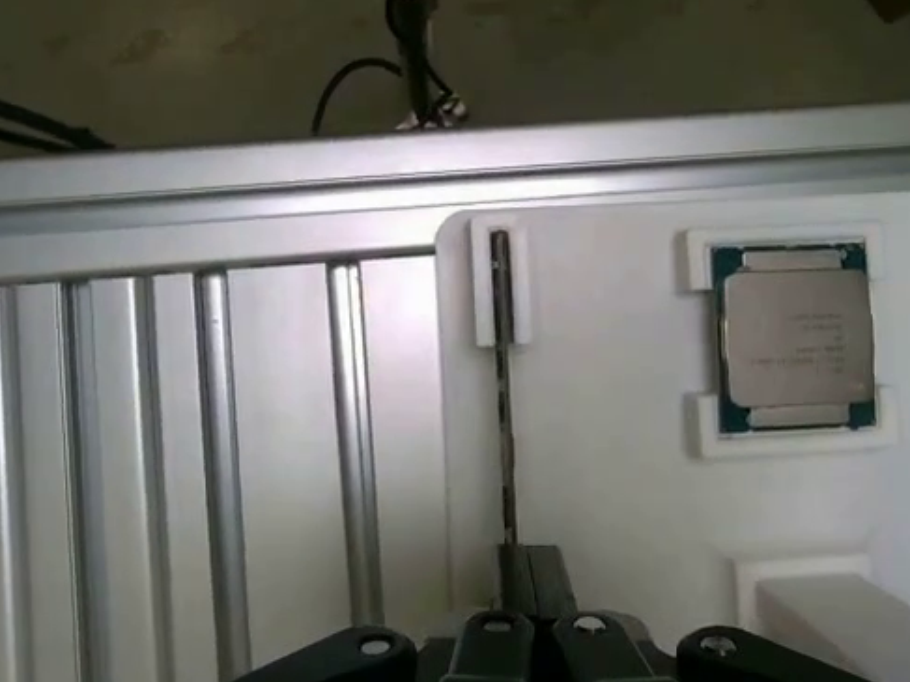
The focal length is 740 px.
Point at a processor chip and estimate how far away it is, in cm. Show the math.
Position in the image: (793, 303)
Edge pixels: (790, 248), (798, 427)
Size in pixels = √((798 − 790)² + (427 − 248)²) = 179 px
Real size ≈ 5.0 cm
Distance from the camera = focal length × real size ÷ size in pixels = 740 × 5.0 ÷ 179 = 20.7 cm
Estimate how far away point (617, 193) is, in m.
0.22
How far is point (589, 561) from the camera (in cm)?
20.8
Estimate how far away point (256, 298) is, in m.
0.22
